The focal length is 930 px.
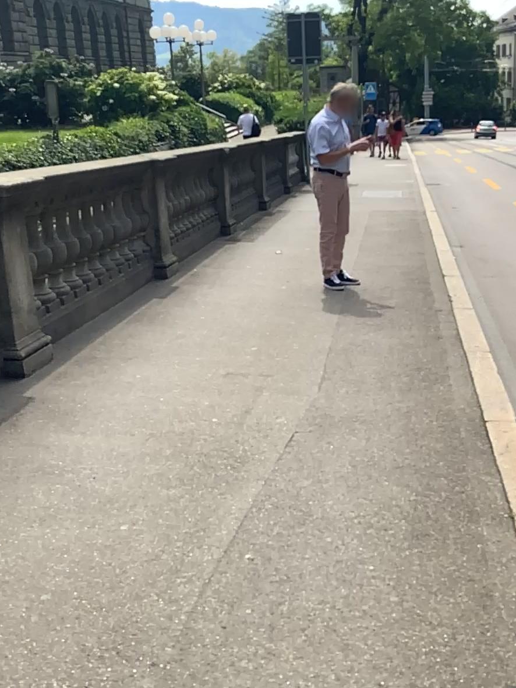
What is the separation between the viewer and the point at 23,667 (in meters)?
2.46

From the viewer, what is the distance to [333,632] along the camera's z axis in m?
2.59

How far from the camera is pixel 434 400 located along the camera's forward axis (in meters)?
4.72

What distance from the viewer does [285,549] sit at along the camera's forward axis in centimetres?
310

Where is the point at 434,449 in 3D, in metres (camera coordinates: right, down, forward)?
(0.77, 0.46, 4.02)

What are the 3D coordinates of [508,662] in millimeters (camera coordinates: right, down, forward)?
(661, 844, 2426)

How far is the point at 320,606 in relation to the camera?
2733 mm

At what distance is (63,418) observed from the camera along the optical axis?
14.3 ft

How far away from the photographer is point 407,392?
191 inches

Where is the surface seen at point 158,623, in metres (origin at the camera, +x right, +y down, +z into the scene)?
(-0.28, 0.80, 2.66)

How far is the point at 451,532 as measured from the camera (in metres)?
3.20

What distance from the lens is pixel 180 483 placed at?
3645mm
